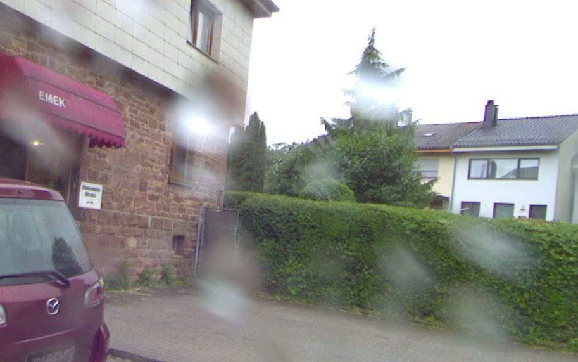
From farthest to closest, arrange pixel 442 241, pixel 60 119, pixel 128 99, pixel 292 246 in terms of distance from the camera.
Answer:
pixel 292 246
pixel 442 241
pixel 128 99
pixel 60 119

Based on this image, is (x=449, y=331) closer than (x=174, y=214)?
Yes

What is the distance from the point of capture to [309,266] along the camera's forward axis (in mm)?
12983

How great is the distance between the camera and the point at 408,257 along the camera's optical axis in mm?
12488

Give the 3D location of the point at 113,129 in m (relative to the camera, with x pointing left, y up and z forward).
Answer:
(2.72, 0.78, 9.50)

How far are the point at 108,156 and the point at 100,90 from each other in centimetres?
112

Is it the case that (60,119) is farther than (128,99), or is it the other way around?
(128,99)

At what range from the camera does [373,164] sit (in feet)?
61.6

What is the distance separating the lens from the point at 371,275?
12630mm

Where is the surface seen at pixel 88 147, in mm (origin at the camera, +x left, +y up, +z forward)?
(3340, 565, 10161)

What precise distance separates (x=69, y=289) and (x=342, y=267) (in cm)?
988

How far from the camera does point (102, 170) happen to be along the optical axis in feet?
34.7

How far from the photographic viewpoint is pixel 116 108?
32.6ft

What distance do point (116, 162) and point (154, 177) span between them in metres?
1.38

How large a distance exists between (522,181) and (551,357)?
32406 mm

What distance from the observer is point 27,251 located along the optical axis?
340 centimetres

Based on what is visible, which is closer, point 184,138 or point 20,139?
point 20,139

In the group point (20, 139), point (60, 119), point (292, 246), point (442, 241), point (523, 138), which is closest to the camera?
point (60, 119)

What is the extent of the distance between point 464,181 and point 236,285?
32229mm

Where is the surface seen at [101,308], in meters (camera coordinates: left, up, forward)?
(1.13, -0.74, 3.64)

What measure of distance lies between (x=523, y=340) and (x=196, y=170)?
716 centimetres

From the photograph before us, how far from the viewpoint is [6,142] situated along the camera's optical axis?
28.0ft

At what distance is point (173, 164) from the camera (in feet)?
44.0
